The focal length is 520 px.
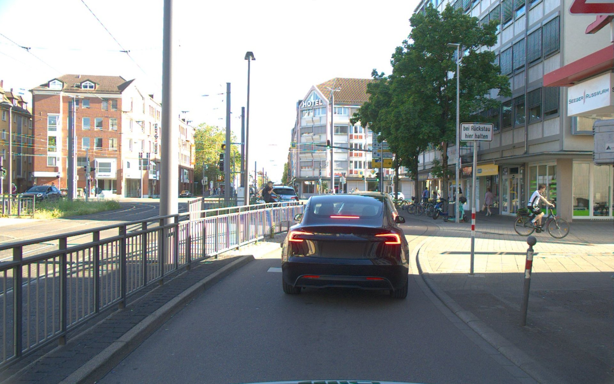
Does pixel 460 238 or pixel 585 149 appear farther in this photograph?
pixel 585 149

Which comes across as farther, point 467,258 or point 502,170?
point 502,170

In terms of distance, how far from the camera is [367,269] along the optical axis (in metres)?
6.77

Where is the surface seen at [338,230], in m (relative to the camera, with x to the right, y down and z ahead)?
(0.35, 0.53, 6.90)

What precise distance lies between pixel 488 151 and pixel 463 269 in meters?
26.8

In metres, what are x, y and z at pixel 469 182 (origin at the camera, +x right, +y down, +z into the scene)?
(11.78, -0.48, 38.53)

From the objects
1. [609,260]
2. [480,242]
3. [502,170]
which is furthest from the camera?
[502,170]

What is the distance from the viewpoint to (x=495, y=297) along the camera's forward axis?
289 inches

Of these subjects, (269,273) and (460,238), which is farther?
(460,238)

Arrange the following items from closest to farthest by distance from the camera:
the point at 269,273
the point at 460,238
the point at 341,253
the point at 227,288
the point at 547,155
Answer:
1. the point at 341,253
2. the point at 227,288
3. the point at 269,273
4. the point at 460,238
5. the point at 547,155

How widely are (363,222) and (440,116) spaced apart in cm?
2682

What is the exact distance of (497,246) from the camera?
1431cm

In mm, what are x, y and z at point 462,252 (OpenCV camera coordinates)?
(3687, 1501, 12678)

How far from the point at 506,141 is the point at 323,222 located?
92.3 feet

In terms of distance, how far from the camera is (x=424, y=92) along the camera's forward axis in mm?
27590

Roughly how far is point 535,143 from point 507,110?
4.77m

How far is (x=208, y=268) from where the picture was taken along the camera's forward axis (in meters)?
9.06

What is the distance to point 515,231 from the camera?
731 inches

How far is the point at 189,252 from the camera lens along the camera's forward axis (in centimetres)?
874

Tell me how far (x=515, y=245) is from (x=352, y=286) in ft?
31.1

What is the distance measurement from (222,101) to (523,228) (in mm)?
16465

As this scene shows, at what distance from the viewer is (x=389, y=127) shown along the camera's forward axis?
34618 mm

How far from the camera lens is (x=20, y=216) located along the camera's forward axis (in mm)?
21947
